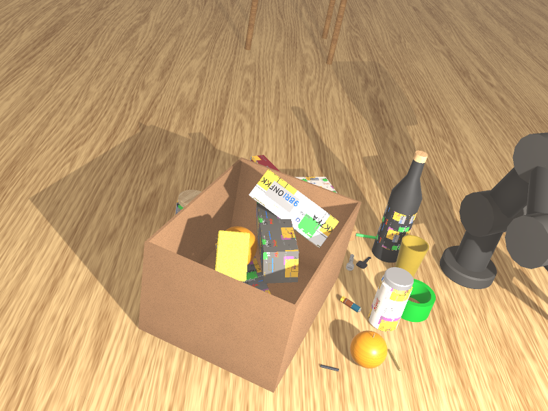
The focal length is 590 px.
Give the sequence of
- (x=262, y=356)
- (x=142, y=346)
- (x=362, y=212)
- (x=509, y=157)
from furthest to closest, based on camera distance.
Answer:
1. (x=509, y=157)
2. (x=362, y=212)
3. (x=142, y=346)
4. (x=262, y=356)

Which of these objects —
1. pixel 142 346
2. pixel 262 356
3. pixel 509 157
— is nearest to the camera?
pixel 262 356

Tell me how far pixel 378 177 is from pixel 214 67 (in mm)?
926

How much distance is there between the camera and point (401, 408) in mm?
1128

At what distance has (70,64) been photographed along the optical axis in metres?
2.195

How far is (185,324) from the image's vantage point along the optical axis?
1116 mm

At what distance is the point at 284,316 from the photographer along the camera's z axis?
39.60 inches

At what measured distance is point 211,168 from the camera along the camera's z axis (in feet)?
5.721

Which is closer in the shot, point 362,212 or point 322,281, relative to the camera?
point 322,281

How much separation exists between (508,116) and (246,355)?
6.347 feet

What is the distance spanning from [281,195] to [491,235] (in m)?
0.554

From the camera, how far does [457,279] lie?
1.480m

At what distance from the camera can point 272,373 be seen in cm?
108.2

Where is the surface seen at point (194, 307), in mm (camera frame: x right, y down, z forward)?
(-146, 189, 1085)

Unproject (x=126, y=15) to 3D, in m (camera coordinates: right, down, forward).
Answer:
(-0.696, -0.896, 2.772)

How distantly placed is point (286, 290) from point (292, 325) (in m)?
0.329

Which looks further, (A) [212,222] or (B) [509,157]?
(B) [509,157]

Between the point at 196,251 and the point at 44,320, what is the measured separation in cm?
34.1

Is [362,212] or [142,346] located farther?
[362,212]

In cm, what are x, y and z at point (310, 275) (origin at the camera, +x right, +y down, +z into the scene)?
(8.8, 16.7, 140.9)

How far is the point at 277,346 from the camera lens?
1045 millimetres

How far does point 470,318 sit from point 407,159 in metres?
0.769

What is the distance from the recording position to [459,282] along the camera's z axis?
4.849ft
